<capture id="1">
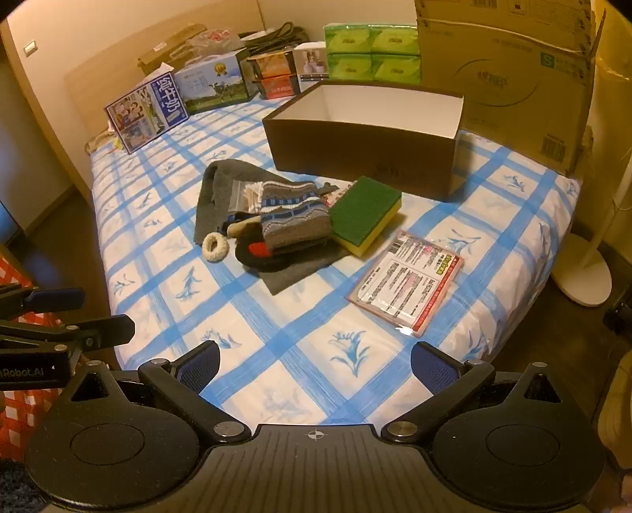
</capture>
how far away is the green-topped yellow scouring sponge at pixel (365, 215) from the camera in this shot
39.3 cm
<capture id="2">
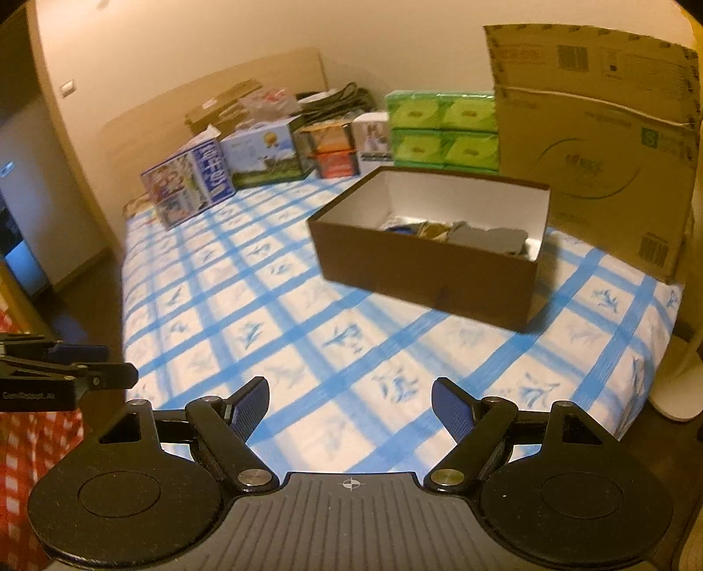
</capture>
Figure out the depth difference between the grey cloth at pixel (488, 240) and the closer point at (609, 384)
22.4 cm
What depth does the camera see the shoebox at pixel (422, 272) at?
43.3 cm
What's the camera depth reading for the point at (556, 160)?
46.9 cm
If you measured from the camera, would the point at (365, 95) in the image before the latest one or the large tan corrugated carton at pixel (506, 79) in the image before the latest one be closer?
the large tan corrugated carton at pixel (506, 79) in the image before the latest one
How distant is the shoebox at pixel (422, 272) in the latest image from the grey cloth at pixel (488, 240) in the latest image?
18.0 cm
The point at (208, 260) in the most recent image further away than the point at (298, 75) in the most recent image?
no
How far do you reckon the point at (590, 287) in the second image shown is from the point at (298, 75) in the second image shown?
197.2 cm
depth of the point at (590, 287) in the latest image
42.2 cm
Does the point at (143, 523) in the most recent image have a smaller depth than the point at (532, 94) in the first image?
yes
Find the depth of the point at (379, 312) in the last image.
48.6 cm
